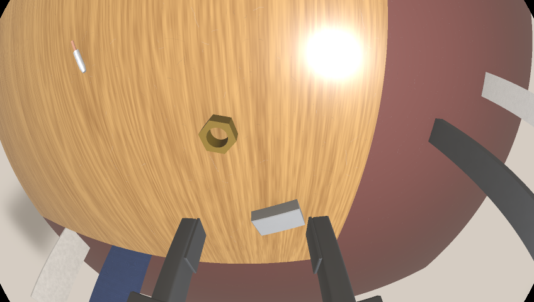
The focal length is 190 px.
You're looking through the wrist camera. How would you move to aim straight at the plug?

20.8 cm left, 13.5 cm up

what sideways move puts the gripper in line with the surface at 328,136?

7.5 cm right

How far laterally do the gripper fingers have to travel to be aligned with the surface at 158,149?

11.7 cm left

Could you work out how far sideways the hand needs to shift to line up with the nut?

4.2 cm left

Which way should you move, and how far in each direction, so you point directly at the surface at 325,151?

7.4 cm right, 0.1 cm up

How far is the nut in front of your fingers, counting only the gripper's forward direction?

Approximately 9.1 cm

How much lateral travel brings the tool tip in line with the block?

2.3 cm right

